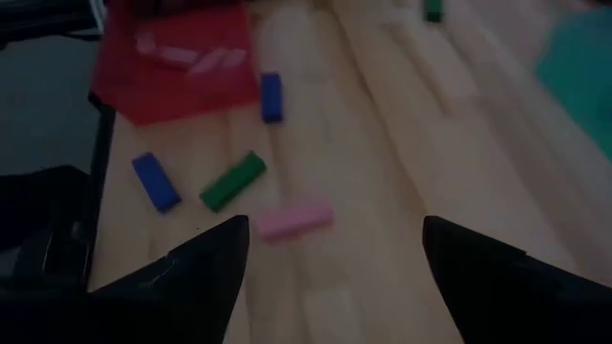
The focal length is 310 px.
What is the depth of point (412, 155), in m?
0.347
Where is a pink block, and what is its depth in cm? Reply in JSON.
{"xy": [295, 219], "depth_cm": 30.0}
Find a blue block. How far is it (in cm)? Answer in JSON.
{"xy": [155, 180], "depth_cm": 33.4}
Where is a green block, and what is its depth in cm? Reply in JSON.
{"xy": [231, 180], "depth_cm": 32.6}
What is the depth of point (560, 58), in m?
0.361
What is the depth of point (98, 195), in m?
0.345
